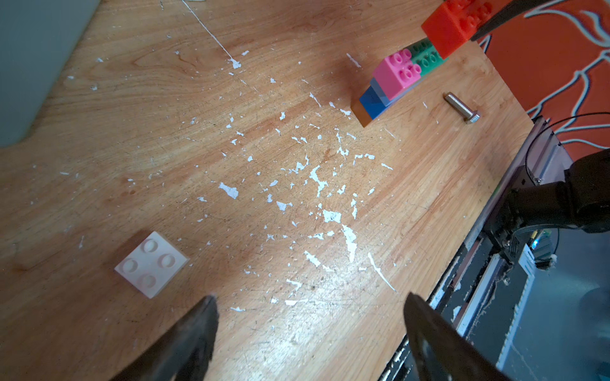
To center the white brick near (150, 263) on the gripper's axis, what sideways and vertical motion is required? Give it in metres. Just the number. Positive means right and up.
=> (-0.115, -0.031)
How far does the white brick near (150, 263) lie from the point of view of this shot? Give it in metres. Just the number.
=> 0.156
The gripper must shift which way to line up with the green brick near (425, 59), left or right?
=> right
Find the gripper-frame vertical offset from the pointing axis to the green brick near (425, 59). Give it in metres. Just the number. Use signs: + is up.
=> 0.096
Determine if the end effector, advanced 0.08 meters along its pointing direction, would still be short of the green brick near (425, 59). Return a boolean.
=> true
